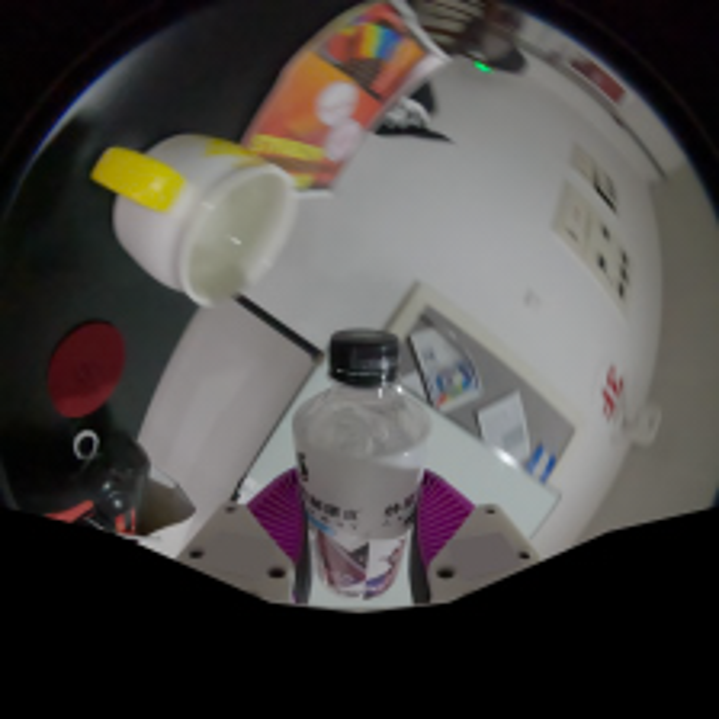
[request] Does the spot at pixel (x=534, y=489) or the spot at pixel (x=370, y=296) sit farther from the camera?
[reply] the spot at pixel (x=370, y=296)
[request] What distance is the spot at pixel (x=438, y=406) from the camera at? Measure in inches. A rough figure will do.
[reply] 39 in
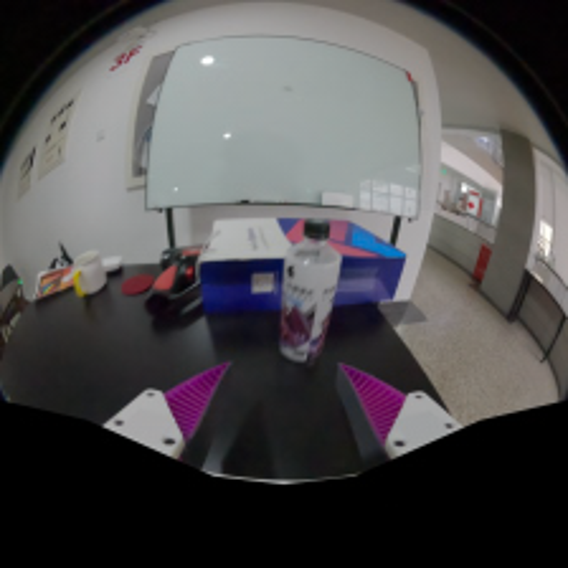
[request] Does the spot at pixel (x=341, y=353) or the spot at pixel (x=335, y=414) sit farther from the camera?
[reply] the spot at pixel (x=341, y=353)
[request] What distance is the spot at pixel (x=343, y=176) from the camera at? Measure in inches. A rough figure will do.
[reply] 31 in
